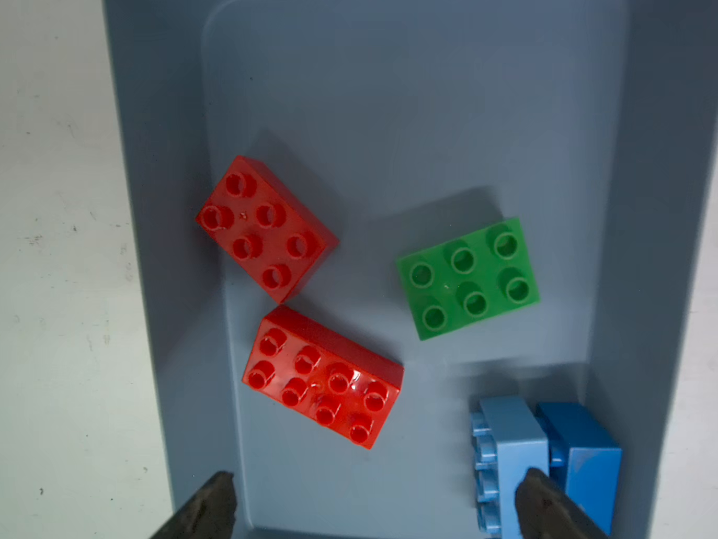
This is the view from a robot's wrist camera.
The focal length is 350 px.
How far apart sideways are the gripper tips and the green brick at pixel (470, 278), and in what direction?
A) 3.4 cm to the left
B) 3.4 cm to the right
B

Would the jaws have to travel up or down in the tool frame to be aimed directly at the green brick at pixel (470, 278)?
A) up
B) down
A

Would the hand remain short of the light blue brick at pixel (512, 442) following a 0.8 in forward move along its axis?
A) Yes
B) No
A

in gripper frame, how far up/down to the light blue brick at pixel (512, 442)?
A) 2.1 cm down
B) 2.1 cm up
A

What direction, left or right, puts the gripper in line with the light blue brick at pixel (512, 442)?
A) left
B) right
B

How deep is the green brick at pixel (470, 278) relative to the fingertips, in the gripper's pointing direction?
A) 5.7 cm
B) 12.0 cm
A

